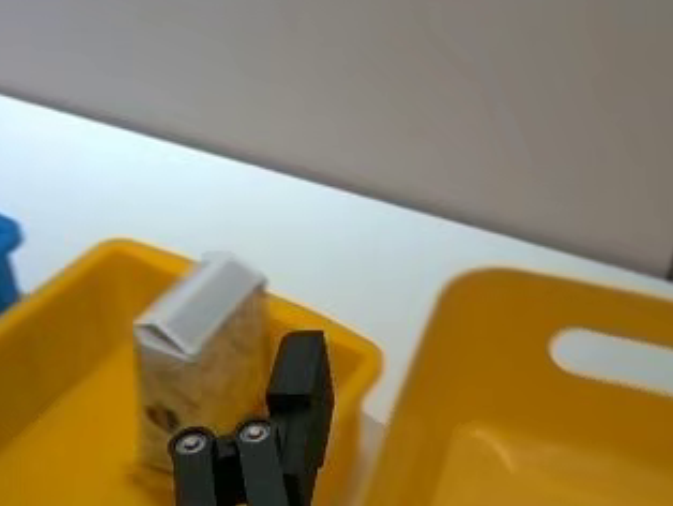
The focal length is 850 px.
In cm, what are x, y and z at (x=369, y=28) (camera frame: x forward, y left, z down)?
(56.2, -2.3, -14.8)

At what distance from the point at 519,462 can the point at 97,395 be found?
0.238 metres

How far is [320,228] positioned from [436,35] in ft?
0.529

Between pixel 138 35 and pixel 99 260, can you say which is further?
pixel 138 35

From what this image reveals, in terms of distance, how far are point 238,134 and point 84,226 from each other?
0.134 metres

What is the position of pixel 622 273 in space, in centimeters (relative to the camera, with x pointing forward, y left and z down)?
(58.3, -20.5, 1.4)

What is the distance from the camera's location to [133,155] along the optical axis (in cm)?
68.3

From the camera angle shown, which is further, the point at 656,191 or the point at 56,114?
the point at 56,114

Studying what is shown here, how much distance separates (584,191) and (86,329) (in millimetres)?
325

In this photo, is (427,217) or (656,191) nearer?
(656,191)

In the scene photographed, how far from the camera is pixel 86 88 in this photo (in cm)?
71.3

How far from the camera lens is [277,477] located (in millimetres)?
154

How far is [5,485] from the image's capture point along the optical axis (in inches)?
17.71

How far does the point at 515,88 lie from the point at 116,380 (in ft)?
0.990

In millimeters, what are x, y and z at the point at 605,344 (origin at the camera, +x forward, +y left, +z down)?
(531, -175, 60)

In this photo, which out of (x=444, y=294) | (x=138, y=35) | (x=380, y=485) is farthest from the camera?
(x=138, y=35)

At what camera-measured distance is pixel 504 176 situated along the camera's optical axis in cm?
58.6

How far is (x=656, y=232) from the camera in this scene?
556mm

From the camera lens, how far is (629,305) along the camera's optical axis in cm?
39.7

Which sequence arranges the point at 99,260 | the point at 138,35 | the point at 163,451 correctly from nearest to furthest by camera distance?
the point at 163,451 → the point at 99,260 → the point at 138,35

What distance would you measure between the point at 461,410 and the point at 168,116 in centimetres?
36.0

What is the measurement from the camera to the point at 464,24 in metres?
0.530

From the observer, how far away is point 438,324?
399mm
